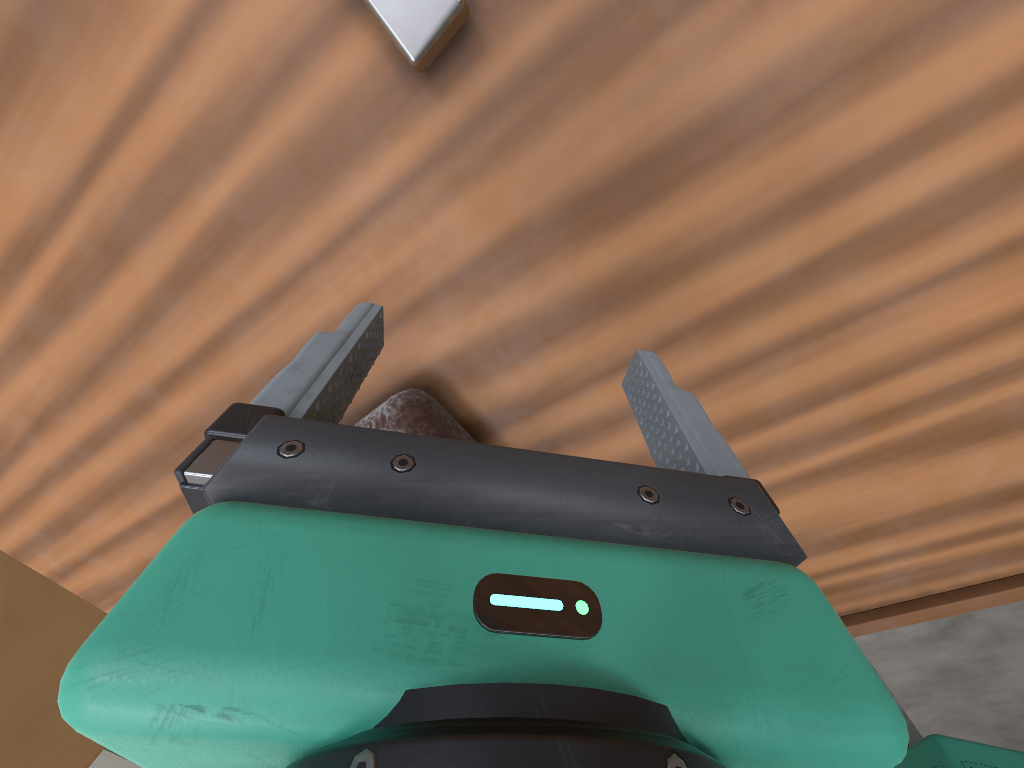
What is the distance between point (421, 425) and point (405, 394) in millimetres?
27

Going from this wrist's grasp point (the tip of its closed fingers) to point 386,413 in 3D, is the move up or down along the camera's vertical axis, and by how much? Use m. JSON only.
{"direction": "down", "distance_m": 0.038}

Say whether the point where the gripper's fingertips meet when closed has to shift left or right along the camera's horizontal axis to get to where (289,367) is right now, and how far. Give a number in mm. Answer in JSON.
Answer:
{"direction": "left", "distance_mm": 65}

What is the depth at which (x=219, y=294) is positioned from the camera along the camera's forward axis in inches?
10.96

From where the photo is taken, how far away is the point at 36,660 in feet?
4.055

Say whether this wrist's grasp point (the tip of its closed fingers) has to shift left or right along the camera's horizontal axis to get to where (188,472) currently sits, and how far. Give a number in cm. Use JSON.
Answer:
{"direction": "left", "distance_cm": 6.3}

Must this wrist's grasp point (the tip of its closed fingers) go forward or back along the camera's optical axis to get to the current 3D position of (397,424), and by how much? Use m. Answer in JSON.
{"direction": "forward", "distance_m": 0.102}

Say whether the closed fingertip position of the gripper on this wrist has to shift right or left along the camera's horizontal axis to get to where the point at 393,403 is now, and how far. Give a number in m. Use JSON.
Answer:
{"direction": "left", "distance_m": 0.087}

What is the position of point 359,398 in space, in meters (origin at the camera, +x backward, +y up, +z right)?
(-0.310, -0.012, -0.129)

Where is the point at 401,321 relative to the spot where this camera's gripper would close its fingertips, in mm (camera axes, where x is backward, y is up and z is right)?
(-111, 31, -82)

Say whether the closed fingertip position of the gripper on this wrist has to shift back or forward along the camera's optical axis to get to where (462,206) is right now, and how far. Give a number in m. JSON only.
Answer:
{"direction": "forward", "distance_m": 0.071}

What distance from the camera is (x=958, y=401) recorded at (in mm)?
264

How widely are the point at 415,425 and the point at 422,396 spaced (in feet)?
0.078

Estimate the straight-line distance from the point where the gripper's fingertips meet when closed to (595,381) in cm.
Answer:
13.6

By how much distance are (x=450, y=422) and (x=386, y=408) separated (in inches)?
1.91

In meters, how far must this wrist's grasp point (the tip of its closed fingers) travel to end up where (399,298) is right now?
0.139

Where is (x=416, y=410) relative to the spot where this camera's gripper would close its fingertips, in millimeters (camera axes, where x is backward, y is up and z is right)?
(-104, -36, -69)

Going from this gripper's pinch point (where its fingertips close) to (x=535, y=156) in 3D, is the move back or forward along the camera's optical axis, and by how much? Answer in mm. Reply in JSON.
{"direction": "forward", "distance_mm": 55}

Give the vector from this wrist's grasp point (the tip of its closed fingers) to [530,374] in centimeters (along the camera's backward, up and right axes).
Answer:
(-12.1, -0.9, 1.5)

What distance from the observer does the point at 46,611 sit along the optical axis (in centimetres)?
130.0
